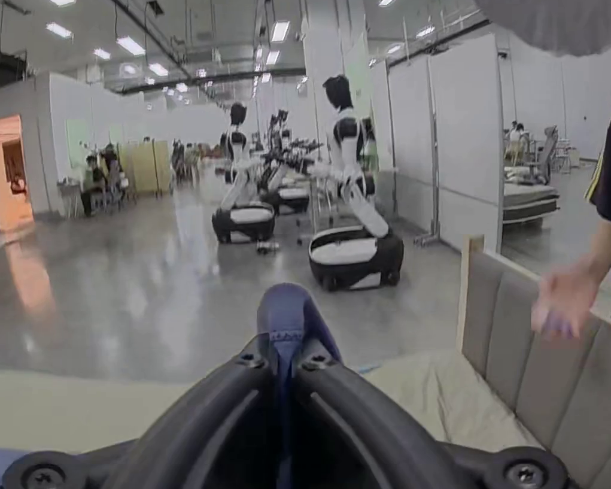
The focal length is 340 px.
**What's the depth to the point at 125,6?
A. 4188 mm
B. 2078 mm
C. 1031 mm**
A

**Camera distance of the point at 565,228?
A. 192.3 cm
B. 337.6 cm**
B

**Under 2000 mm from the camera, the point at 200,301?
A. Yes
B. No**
B

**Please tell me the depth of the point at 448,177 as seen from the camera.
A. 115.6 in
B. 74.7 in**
A

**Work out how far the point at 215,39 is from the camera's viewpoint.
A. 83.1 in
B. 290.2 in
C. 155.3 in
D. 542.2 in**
B

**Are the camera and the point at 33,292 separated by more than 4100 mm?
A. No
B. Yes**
A

